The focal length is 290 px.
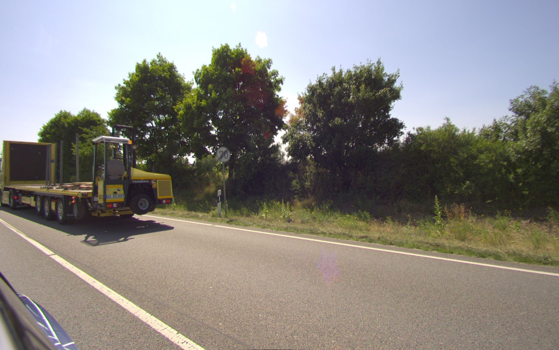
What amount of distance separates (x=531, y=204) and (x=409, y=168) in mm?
3725

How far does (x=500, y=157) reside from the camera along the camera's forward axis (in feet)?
30.5

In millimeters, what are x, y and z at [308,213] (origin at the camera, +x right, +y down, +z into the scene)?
(1246, 1419, 10899)

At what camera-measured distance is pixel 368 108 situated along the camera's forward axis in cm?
1293

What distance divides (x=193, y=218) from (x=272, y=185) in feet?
17.4

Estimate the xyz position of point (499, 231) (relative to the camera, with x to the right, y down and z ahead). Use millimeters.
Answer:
(6136, 1535, 7956)

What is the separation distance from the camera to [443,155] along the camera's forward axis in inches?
419

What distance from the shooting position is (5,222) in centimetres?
1088

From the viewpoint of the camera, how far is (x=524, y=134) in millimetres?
8951

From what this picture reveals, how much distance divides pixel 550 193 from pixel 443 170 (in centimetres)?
290

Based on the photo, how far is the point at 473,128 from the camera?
428 inches

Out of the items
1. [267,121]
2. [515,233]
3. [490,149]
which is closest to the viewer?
[515,233]

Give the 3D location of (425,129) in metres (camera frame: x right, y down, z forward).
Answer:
(5.75, -1.63, 11.10)

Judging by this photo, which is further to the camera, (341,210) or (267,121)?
(267,121)

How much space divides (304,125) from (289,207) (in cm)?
408

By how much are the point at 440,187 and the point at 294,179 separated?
21.6 ft

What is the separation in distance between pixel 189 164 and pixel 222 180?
8.09 metres

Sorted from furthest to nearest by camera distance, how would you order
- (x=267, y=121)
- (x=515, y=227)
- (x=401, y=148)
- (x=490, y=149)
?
(x=267, y=121) → (x=401, y=148) → (x=490, y=149) → (x=515, y=227)

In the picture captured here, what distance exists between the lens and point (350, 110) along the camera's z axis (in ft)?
41.8

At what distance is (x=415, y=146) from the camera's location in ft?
36.1

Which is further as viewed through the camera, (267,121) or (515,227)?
(267,121)

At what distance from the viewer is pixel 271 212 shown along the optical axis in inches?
494

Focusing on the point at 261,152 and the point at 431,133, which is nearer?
the point at 431,133
